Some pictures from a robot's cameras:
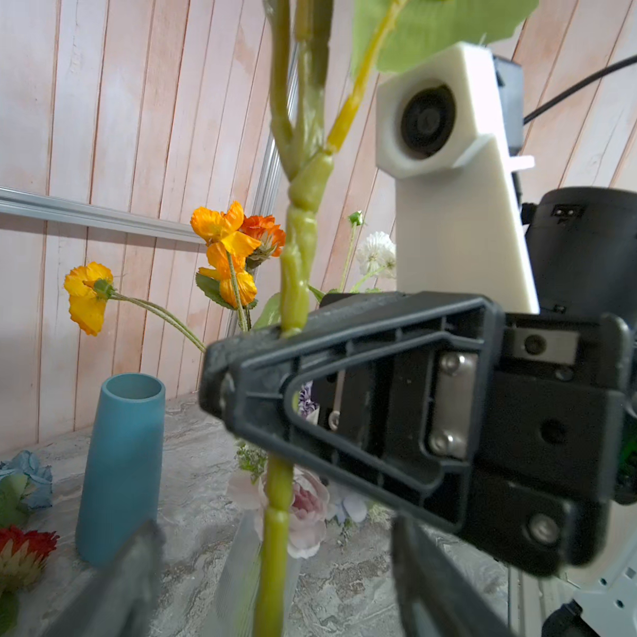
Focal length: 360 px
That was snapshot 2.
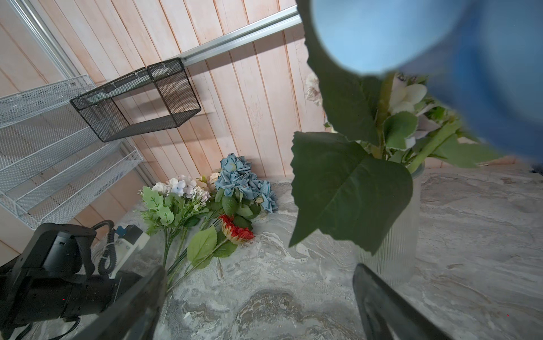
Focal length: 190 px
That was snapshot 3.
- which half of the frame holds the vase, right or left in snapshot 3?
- Right
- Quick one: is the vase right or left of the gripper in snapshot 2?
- Left
